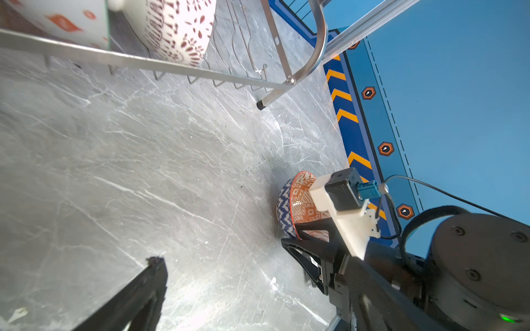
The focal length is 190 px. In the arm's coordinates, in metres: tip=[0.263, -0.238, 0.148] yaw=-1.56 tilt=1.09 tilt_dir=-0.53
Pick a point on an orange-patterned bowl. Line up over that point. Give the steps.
Orange-patterned bowl: pixel (299, 206)
Spot straight below the gripper: (158, 259)
Gap right in the picture: about 0.193 m
Gap up in the picture: about 0.066 m
Picture right, in the arm's axes = (cos(yaw), sin(yaw)) = (cos(-1.56), sin(-1.56)) = (0.011, -1.000)
Picture up, in the arm's axes = (-sin(yaw), cos(yaw)) = (1.000, 0.011)
Move = gap right * picture right + gap up * picture up = 0.193 * (0.011, -1.000) + 0.066 * (1.000, 0.011) = (0.068, -0.192) m
New position = tip + move = (0.263, -0.238) + (0.068, -0.192) = (0.331, -0.430) m
Distance to move = sqrt(0.068^2 + (-0.192)^2) = 0.204 m
Lined up before moving (within 0.02 m)? 0.204 >= 0.02, so no
